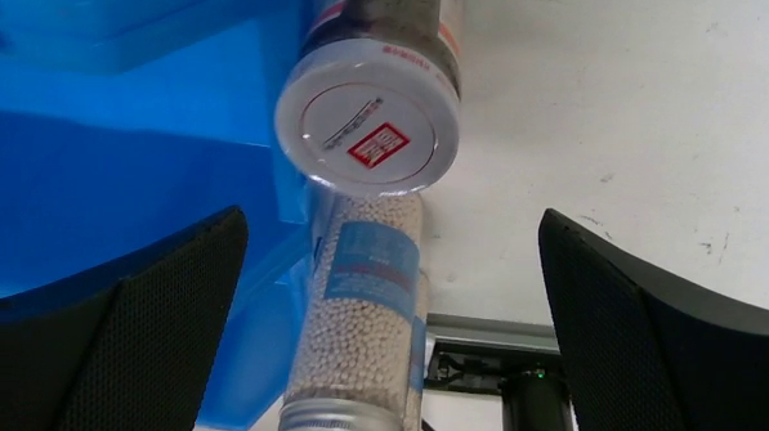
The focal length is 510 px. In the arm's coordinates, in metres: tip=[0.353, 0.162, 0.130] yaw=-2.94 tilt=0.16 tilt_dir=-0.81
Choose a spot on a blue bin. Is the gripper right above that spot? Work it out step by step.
Blue bin: pixel (90, 196)
Going straight down, the gripper lands at: (400, 159)
Gap right in the picture: about -0.167 m
Gap up in the picture: about -0.078 m
Picture right, in the arm's axes = (cos(yaw), sin(yaw)) = (cos(-2.94), sin(-2.94)) = (-0.980, -0.200)
Picture up, in the arm's axes = (-sin(yaw), cos(yaw)) = (0.200, -0.980)
Move = gap right * picture right + gap up * picture up = -0.167 * (-0.980, -0.200) + (-0.078) * (0.200, -0.980) = (0.148, 0.110) m
Target = tip + move = (0.353, 0.162) + (0.148, 0.110) = (0.501, 0.272) m
Length of the move = sqrt(0.148^2 + 0.110^2) = 0.184 m
Lined up (within 0.02 m)? 0.184 >= 0.02, so no
